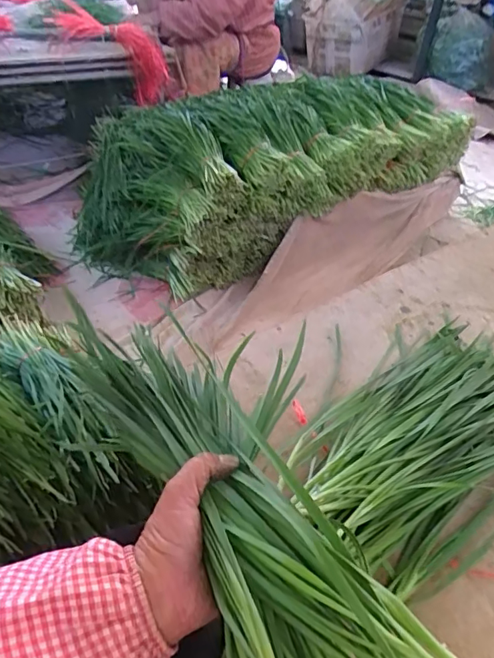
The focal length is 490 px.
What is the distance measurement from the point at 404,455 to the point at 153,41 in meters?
1.48

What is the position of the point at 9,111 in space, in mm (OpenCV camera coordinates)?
(-1156, -1056, 2392)

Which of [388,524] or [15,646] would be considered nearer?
[15,646]

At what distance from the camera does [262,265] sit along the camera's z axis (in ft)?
4.57

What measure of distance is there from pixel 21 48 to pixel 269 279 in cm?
99.1

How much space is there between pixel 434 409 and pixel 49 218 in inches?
57.00

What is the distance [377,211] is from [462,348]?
923 mm

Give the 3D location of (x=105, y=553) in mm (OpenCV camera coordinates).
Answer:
(-88, 139, 304)

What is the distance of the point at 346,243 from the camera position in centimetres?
147.0

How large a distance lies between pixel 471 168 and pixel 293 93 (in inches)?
42.10

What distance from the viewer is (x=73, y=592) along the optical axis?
277mm

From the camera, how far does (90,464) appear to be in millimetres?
764

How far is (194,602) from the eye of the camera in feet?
1.00

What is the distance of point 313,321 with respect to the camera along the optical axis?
666 mm

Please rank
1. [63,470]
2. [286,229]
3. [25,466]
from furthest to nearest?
[286,229] > [63,470] > [25,466]

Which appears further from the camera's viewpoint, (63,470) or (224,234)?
(224,234)

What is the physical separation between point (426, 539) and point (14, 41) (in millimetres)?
1601

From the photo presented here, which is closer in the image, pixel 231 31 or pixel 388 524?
pixel 388 524

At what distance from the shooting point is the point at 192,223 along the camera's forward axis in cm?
118.0

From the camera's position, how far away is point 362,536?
0.41 m

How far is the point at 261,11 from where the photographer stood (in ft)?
5.98

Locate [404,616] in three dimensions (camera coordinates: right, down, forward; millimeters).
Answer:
(83, 152, 260)

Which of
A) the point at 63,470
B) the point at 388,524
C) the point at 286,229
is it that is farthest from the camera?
the point at 286,229
